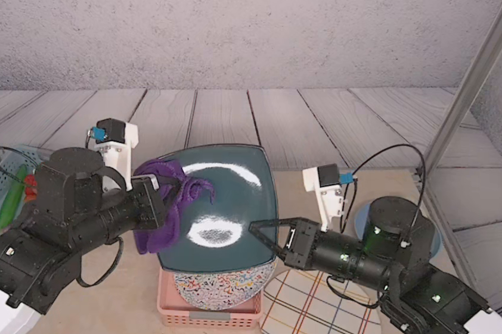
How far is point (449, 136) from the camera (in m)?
1.151
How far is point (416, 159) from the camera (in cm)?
126.4
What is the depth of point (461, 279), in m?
1.036
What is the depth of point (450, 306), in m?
0.496
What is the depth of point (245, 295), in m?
0.908
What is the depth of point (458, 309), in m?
0.494
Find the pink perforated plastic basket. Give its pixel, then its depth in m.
(173, 308), 0.970 m
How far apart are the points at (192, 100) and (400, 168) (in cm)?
63.1
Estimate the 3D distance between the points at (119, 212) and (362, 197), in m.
0.820
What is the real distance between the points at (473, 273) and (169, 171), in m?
0.858
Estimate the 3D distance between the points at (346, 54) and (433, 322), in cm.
71.0
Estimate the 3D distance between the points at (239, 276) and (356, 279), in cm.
39.8
